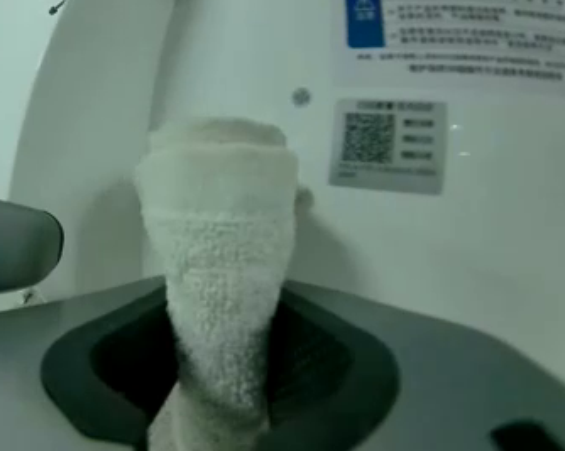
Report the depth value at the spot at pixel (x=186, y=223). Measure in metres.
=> roughly 0.067 m
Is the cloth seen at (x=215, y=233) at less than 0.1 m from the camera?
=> yep
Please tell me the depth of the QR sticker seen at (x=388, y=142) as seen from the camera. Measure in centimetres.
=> roughly 10.7 cm
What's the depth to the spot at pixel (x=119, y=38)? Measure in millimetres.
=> roughly 90 mm
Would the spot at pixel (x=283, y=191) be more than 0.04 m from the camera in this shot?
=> yep
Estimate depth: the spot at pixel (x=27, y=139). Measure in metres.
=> roughly 0.072 m
